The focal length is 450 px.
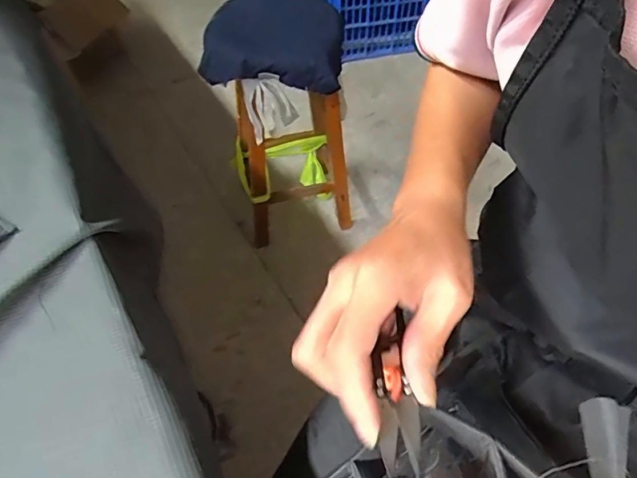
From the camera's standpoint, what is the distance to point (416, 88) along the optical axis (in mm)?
1832

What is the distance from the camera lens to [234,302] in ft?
4.050

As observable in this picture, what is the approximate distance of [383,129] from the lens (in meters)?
1.659

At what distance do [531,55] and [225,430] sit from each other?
3.543ft

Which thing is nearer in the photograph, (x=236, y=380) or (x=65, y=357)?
(x=65, y=357)

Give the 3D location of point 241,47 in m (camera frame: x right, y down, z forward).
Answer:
(-0.151, -0.378, 0.886)

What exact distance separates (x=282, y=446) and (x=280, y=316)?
0.334 metres

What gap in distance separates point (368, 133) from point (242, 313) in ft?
2.643

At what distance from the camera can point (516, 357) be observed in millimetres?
301

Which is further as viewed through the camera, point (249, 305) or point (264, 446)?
point (249, 305)

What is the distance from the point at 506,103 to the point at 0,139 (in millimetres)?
488

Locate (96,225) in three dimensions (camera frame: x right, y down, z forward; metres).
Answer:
(-0.188, -0.012, 0.393)

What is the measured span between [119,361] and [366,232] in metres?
1.117

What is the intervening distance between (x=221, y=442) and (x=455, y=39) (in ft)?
3.390

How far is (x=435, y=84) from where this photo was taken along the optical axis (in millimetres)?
346

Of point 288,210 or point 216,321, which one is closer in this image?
point 216,321

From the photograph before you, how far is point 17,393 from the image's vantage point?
32.9cm

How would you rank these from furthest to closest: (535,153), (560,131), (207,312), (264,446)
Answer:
(207,312)
(264,446)
(535,153)
(560,131)

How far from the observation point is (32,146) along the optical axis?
0.473 meters

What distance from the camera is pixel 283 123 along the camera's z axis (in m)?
0.970

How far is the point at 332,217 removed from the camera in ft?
4.612

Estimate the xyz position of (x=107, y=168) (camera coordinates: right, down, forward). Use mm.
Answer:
(-585, -198, 1279)

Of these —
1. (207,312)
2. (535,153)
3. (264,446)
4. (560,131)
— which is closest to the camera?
(560,131)
